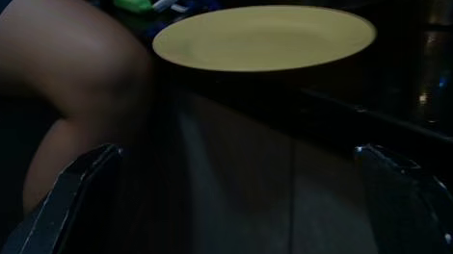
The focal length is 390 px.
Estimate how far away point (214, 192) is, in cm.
51.1
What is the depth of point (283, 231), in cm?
42.2
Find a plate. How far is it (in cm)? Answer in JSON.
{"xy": [253, 38], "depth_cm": 43.6}
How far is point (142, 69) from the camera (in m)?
0.45
